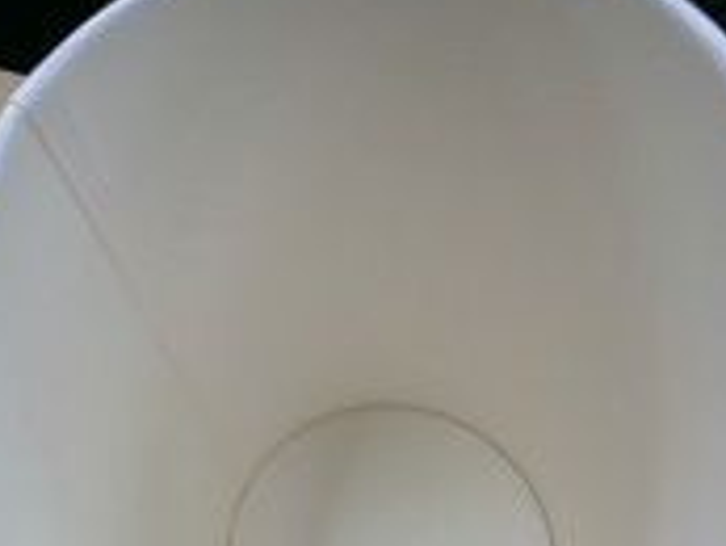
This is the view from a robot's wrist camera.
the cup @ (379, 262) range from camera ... 116 millimetres
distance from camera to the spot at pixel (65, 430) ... 91 millimetres
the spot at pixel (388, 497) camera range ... 134 millimetres
